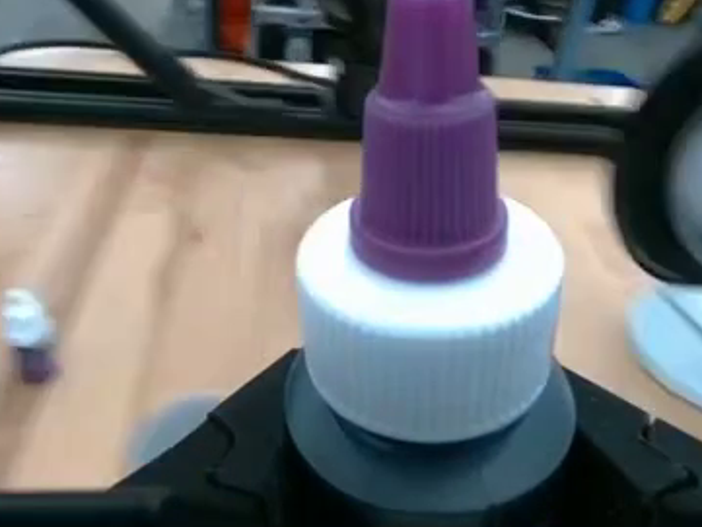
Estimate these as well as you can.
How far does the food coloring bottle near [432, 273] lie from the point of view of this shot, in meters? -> 0.06 meters
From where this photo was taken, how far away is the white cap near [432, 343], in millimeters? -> 61 millimeters
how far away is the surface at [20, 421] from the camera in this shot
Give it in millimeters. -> 283 millimeters
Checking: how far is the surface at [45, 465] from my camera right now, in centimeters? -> 27 centimeters
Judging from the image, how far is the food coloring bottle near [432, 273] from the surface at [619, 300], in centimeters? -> 37 centimeters
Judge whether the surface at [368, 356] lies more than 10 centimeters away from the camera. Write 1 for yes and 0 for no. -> 0
